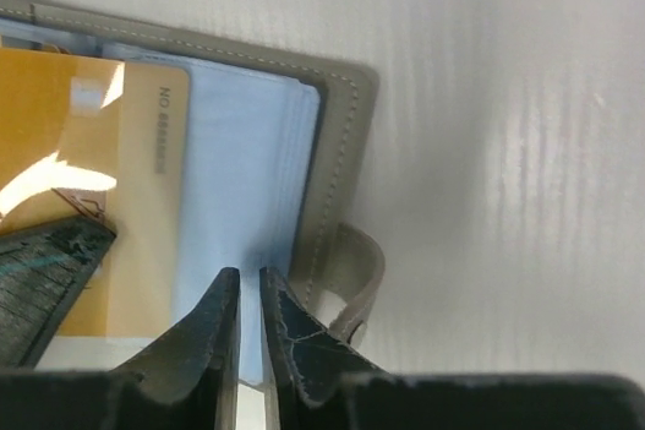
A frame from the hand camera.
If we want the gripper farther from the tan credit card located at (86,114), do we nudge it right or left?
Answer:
right
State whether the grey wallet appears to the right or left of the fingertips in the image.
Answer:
right
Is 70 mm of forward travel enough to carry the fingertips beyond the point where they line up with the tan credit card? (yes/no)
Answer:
yes
